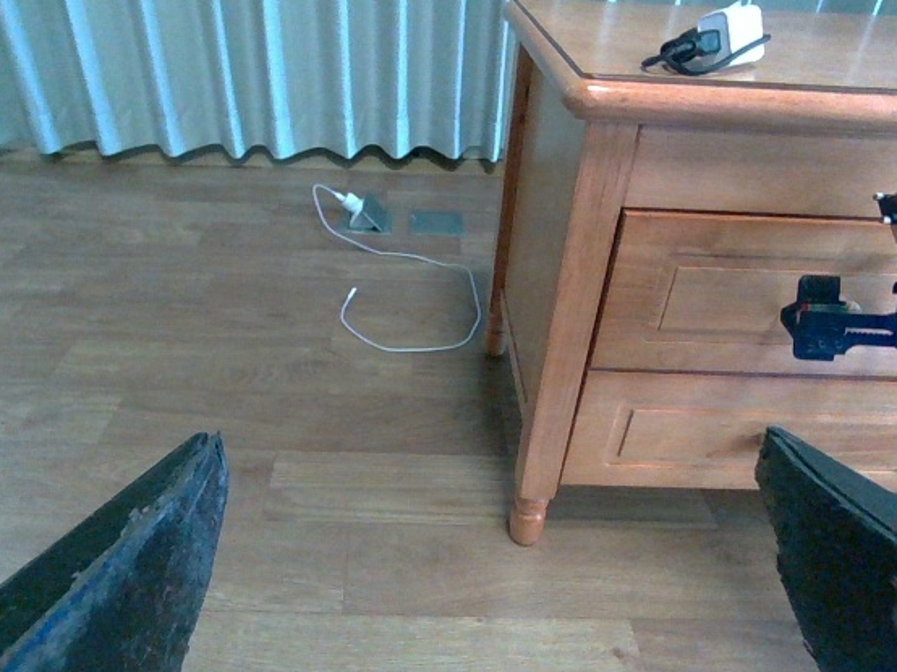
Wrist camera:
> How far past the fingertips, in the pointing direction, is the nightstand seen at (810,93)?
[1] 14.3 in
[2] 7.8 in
1
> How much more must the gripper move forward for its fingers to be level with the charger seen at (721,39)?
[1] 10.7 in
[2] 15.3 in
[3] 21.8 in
2
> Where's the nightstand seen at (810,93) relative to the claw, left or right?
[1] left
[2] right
2
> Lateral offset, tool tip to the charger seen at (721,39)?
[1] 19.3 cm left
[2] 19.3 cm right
2
